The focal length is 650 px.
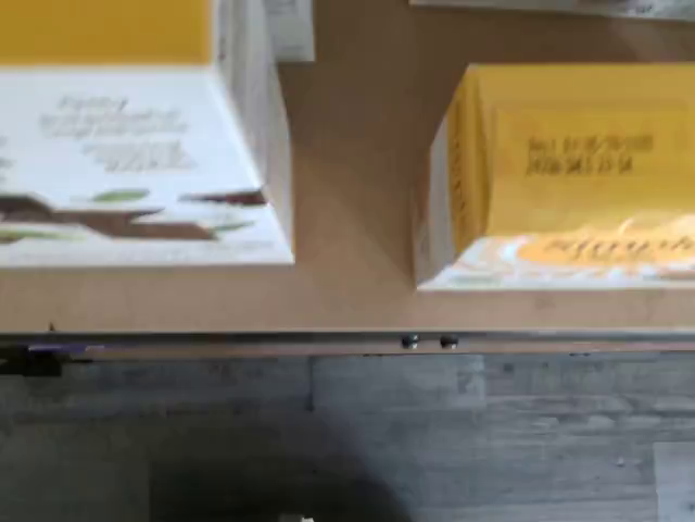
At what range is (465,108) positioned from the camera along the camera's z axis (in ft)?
0.565

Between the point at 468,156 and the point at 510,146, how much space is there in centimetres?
1.3

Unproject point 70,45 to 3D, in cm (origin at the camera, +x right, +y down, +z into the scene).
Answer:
(-4.3, -3.4, 9.8)

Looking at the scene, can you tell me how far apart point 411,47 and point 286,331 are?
0.471ft

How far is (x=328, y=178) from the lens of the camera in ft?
0.974

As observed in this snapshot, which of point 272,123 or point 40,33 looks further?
point 272,123

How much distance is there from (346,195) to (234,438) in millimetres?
770

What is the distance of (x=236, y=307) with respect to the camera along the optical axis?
0.947 ft

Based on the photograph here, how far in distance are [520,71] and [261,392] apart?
88.6cm

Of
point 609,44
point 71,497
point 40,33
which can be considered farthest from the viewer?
point 71,497

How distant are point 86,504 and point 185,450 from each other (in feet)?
0.526

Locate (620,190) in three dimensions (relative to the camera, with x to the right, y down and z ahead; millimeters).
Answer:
(64, -20, 159)

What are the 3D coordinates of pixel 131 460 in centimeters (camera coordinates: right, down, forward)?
(-33.5, 27.9, 98.1)

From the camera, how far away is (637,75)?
6.56 inches

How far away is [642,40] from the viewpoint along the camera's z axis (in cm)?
31.5

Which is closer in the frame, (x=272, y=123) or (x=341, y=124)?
(x=272, y=123)

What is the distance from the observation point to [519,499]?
0.984 metres

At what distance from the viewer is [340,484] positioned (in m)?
0.981

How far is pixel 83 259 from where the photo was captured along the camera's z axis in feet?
0.857

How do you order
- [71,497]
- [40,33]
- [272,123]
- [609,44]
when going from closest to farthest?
1. [40,33]
2. [272,123]
3. [609,44]
4. [71,497]

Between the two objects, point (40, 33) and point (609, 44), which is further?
point (609, 44)

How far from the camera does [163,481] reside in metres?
0.978

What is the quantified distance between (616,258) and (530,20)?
17.1 cm
